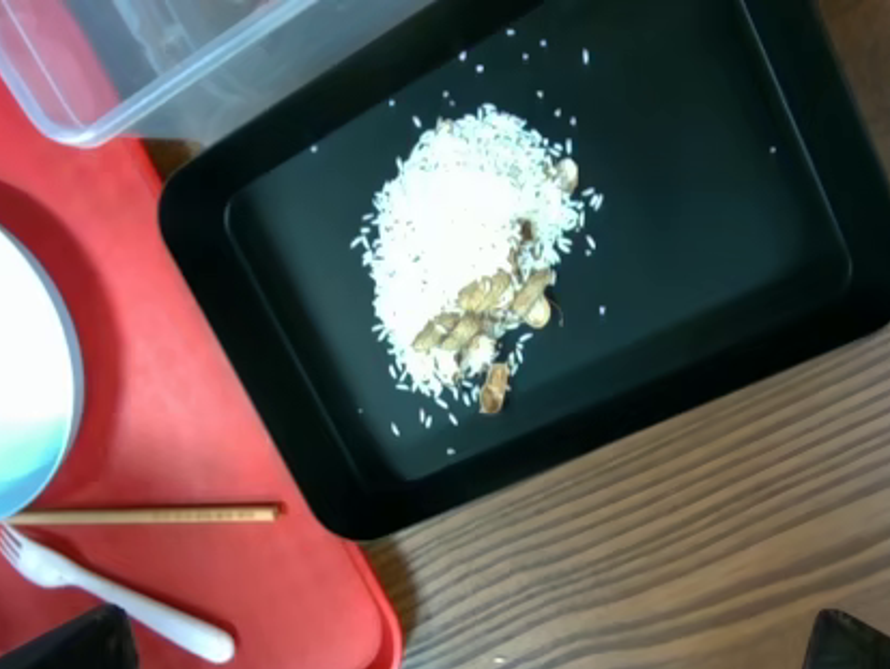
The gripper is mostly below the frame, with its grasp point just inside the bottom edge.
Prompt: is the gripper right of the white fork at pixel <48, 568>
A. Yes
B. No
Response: A.

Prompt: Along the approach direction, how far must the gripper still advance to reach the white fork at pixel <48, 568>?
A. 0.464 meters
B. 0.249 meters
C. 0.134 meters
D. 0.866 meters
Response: B.

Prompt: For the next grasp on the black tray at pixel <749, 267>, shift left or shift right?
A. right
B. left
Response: A.

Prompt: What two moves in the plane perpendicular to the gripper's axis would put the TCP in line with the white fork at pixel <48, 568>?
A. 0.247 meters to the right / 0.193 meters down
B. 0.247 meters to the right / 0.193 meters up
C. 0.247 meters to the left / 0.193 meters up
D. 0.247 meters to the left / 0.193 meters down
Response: D.

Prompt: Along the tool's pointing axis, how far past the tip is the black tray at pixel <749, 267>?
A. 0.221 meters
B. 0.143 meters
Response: A.

